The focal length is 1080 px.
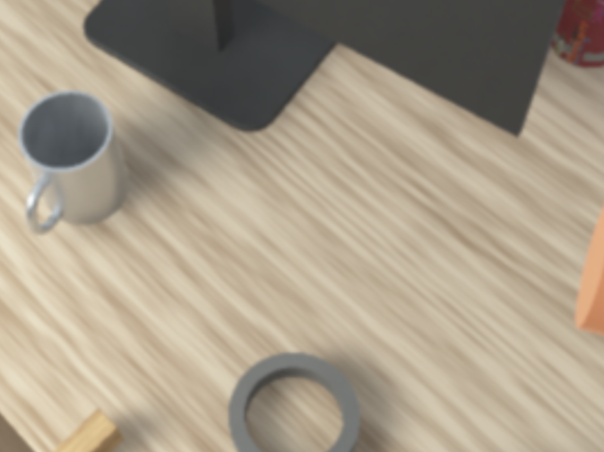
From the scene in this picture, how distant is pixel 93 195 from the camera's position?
89.8 centimetres

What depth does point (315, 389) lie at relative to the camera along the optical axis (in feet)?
2.859

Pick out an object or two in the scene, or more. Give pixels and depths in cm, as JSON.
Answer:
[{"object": "block", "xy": [87, 446], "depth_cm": 81.5}]

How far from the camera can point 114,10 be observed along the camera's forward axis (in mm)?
1032

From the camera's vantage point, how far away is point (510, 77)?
2.708 feet

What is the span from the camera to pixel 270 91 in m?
0.988

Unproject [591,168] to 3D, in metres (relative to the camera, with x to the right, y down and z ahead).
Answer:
(0.246, -0.050, 0.961)

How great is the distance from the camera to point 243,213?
0.943m

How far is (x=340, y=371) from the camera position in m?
0.853

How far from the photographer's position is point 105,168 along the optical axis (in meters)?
0.880
